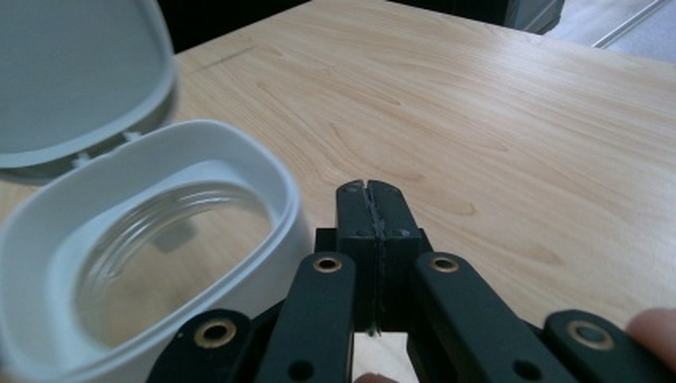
the spot at (x=310, y=299) vs the spot at (x=302, y=182) farther:
the spot at (x=302, y=182)
which farther the spot at (x=581, y=177) vs the spot at (x=514, y=85):
the spot at (x=514, y=85)
distance from camera to the spot at (x=440, y=134):
10.2 inches
range to the spot at (x=576, y=157):
8.9 inches
